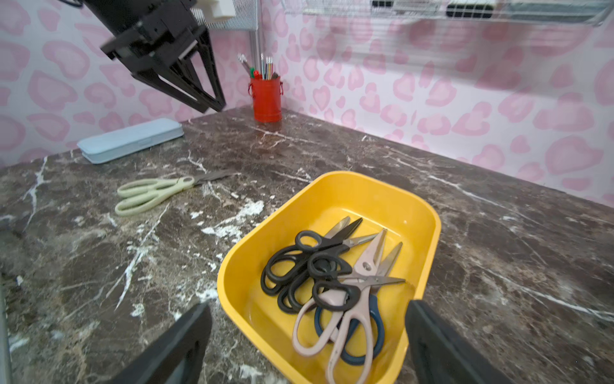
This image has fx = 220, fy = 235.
> Estimate the left/right move needed to align the gripper with the cream scissors at pixel (144,194).
10.8 inches to the left
> How far am I from the blue scissors at pixel (355,360), measured at the fingertips?
approximately 5.2 inches
> Question for the scene: gripper goes 22 inches ahead in its facing direction — is the cream scissors at pixel (144,194) still beyond it? Reply YES or NO.
NO
